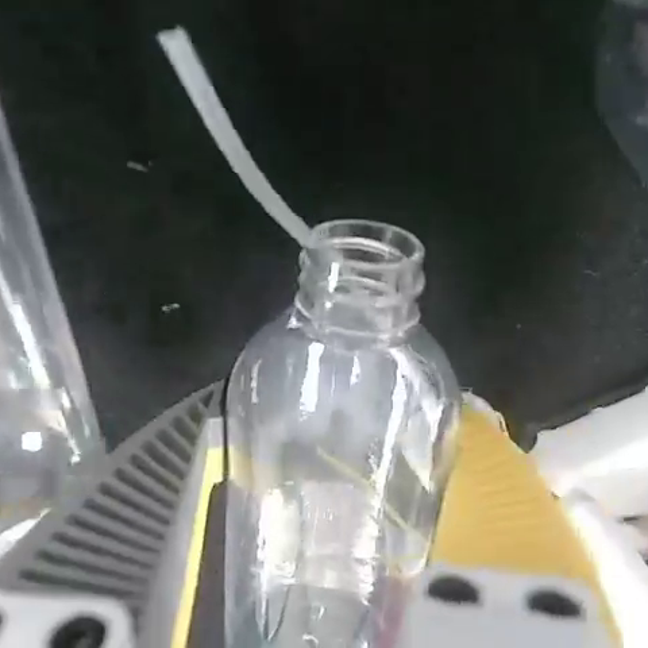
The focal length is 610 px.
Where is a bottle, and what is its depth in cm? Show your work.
Pixel: (343, 394)
Endpoints: (227, 434), (451, 434)
Span in the image = 451 − 227 = 224 px
True span ≈ 4.1 cm
Distance from the camera = focal length × true span ÷ span in the image = 610 × 4.1 ÷ 224 = 11.2 cm
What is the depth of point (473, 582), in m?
0.077
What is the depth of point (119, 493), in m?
0.096
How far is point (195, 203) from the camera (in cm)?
11.9
